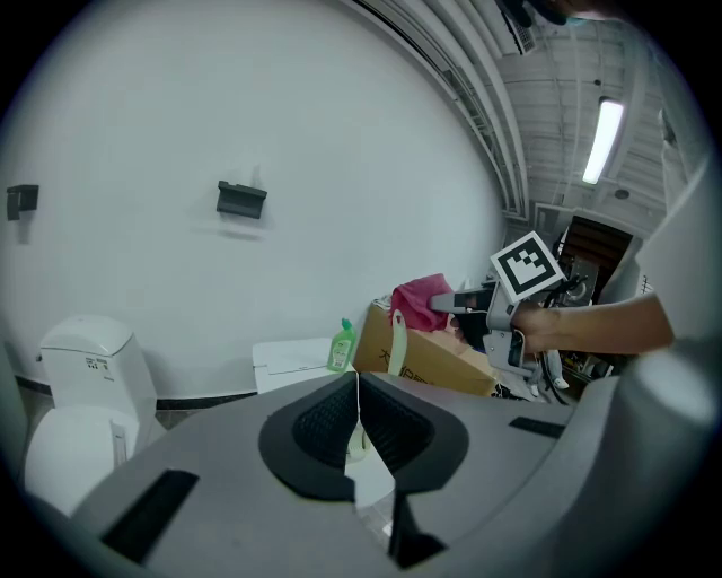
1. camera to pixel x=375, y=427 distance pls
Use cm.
8.4 centimeters.
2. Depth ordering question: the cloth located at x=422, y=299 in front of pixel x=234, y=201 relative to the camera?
Yes.
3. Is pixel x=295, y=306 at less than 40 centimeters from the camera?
No.
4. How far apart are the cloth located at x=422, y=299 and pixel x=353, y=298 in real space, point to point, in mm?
696 millimeters.
